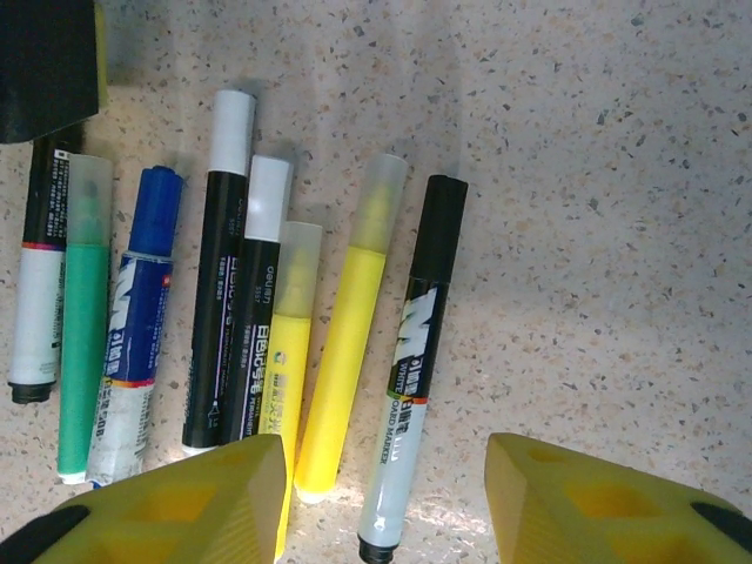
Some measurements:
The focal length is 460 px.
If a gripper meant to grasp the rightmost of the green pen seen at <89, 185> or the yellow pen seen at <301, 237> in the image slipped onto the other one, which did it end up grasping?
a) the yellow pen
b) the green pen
b) the green pen
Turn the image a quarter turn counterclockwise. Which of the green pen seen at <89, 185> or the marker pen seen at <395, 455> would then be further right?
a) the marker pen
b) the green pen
a) the marker pen
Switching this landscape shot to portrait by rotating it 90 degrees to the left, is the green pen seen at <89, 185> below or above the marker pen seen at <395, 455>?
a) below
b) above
a) below
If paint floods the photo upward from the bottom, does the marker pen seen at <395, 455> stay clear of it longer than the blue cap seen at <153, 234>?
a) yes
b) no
b) no
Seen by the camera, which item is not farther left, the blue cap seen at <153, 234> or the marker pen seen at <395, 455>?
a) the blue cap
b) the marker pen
b) the marker pen
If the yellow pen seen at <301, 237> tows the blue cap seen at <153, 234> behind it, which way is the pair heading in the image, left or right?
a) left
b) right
b) right
